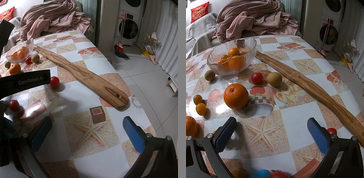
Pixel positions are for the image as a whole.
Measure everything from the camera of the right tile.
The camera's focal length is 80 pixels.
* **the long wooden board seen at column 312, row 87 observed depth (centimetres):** 13.8
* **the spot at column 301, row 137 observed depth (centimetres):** 9.7
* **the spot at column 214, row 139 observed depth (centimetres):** 5.3
